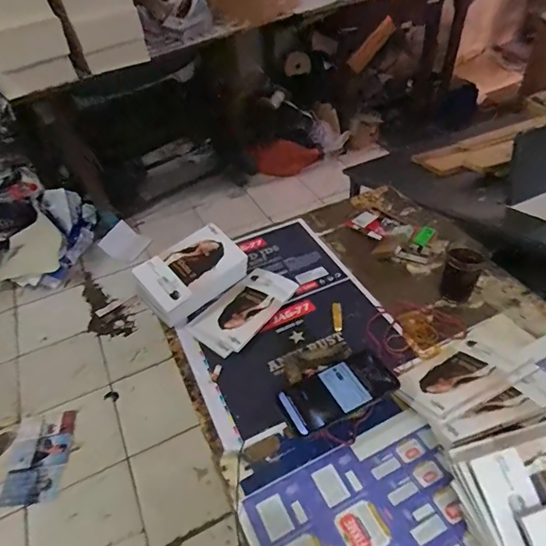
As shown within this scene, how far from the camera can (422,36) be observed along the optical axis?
2351mm

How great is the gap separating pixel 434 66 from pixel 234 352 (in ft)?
7.961

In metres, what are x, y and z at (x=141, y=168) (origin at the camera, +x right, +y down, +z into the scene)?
(-0.710, -0.564, 2.365)

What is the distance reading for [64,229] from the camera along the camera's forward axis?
6.855 ft

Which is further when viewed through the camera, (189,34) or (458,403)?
(189,34)

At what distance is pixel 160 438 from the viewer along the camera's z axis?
4.627ft

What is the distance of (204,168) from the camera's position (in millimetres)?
2476

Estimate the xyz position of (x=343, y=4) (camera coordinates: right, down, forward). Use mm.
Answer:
(307, -1160, 1892)

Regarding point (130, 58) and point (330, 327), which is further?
point (130, 58)

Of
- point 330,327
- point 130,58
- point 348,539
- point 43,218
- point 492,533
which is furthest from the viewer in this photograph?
point 43,218

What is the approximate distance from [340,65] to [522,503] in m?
2.368

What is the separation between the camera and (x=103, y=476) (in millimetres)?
1335

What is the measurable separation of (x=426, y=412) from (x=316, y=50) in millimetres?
2125

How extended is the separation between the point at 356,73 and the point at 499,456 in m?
2.313

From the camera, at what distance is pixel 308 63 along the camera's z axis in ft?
7.374

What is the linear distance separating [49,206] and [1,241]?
42.6 centimetres

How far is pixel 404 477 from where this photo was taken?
1.815ft

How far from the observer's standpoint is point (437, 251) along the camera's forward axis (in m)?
0.843

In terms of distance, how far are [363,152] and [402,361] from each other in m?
1.954

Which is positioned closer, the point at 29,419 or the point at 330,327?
the point at 330,327

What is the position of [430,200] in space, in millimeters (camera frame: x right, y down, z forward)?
(495, -227, 1373)

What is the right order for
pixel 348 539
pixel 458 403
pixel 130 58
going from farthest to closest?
pixel 130 58 > pixel 458 403 > pixel 348 539

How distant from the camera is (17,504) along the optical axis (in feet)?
4.238
